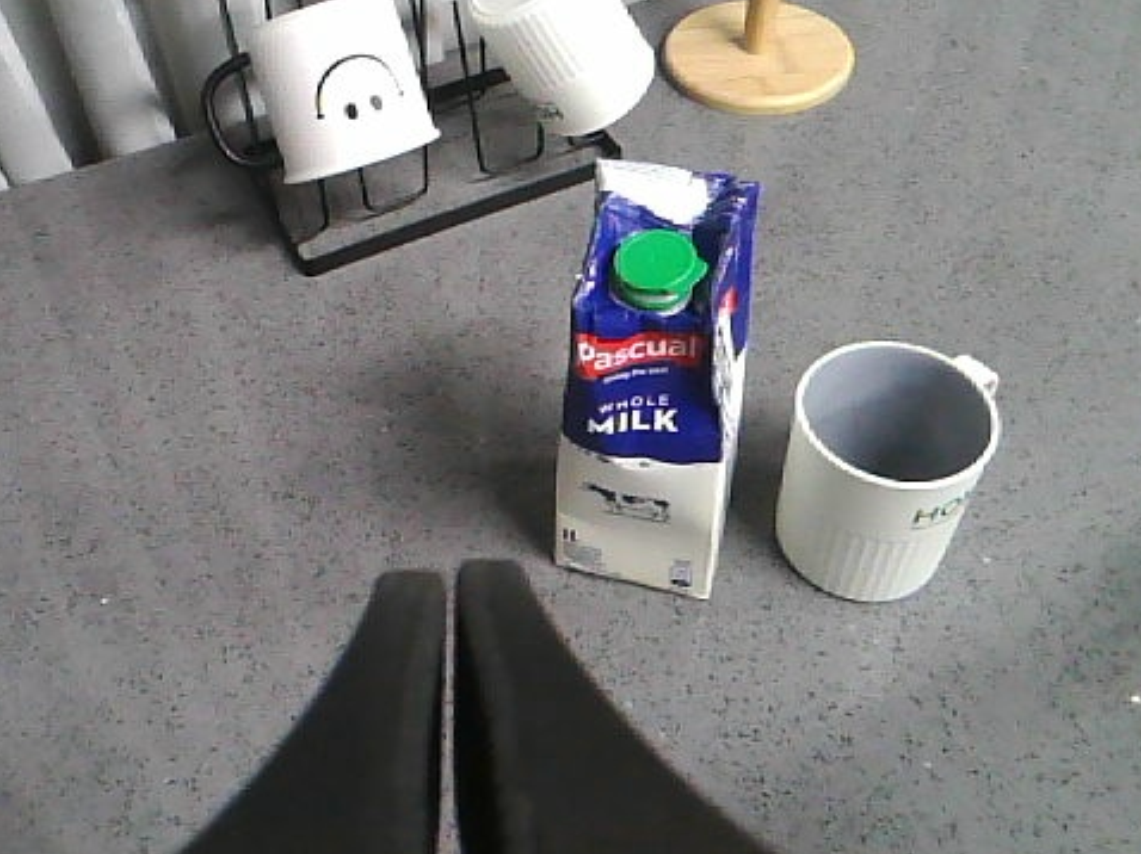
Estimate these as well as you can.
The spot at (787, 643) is 0 millimetres above the countertop.
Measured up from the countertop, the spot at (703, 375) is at 148 millimetres.
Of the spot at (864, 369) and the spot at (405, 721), the spot at (864, 369) is lower.
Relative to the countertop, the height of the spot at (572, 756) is 421 millimetres.
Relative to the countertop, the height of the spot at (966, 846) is 0 millimetres.
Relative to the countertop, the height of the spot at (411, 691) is 415 millimetres.
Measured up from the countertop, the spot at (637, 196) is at 193 millimetres.
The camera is 497 millimetres above the countertop.
